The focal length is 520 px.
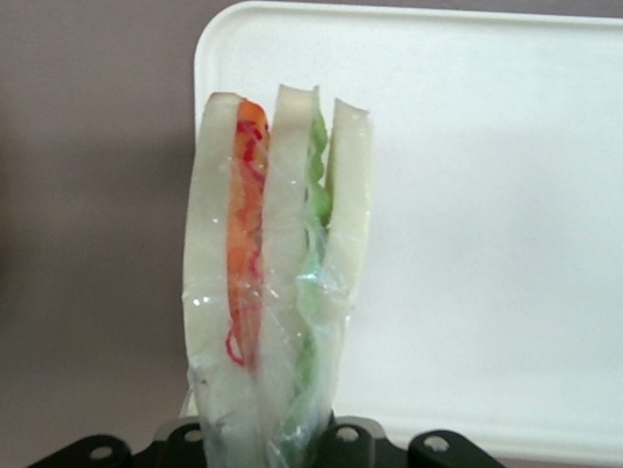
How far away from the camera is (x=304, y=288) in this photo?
134 millimetres

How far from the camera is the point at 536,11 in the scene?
269mm

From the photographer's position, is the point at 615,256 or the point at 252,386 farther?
the point at 615,256

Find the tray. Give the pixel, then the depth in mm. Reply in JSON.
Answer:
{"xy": [525, 221], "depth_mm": 303}

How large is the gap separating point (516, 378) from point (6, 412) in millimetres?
363

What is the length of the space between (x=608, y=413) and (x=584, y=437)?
23 millimetres

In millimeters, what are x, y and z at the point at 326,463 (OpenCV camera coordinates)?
(3, 48, 109)

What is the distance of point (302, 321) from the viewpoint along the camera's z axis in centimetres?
13.1

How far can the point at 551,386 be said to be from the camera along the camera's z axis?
1.099 feet

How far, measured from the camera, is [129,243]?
0.332 m

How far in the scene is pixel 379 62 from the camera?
0.282 metres

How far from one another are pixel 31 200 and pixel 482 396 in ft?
1.039

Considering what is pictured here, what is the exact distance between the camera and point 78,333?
35.7cm

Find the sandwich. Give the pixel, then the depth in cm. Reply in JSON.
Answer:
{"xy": [271, 303], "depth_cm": 13.1}

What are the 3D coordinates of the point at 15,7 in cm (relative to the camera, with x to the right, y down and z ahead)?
(-16.7, -12.8, 29.2)

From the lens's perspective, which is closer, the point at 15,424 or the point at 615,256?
the point at 615,256

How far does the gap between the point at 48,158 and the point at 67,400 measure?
0.578ft

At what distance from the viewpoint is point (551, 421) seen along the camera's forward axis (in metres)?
0.343
